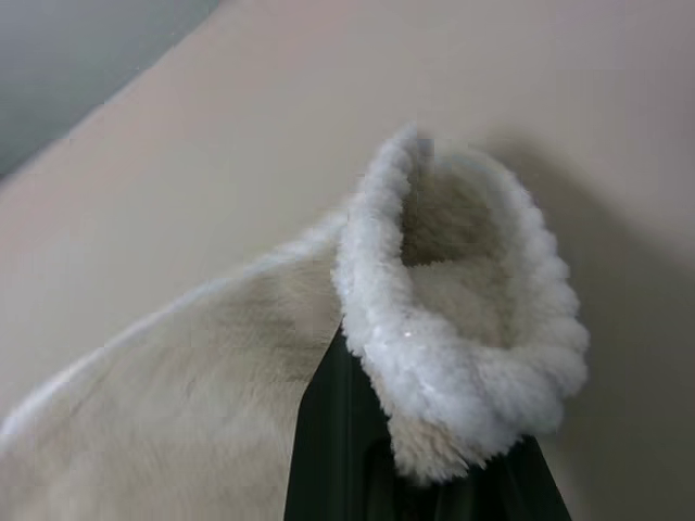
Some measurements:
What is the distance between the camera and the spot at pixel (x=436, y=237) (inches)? 3 in
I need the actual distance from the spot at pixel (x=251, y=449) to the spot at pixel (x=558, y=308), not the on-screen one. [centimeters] 7 cm
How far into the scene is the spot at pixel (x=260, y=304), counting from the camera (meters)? 0.11 m
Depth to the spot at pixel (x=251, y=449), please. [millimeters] 93 mm
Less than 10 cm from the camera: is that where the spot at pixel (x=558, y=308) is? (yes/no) yes
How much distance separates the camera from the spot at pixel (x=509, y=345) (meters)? 0.06 m
